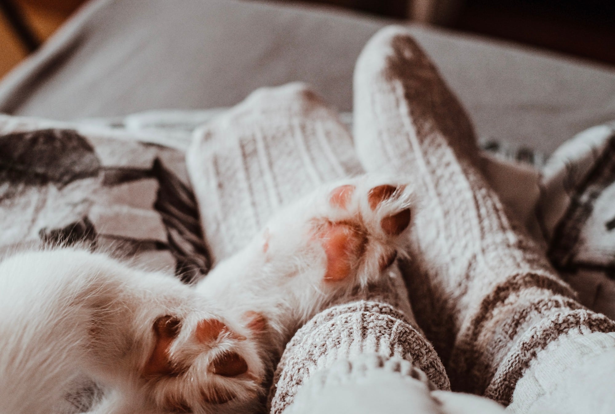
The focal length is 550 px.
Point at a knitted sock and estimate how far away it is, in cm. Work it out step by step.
Pixel: (263, 161)
Edge pixels: (201, 214), (327, 107)
Size in pixels = sqrt((327 - 201)**2 + (214 - 107)**2) = 165 px
Real size ~ 11.0 cm
Distance = focal length * real size / size in pixels = 550 * 11.0 / 165 = 36.7 cm
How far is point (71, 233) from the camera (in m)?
0.253
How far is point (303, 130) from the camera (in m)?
0.387
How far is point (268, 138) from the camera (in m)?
0.381
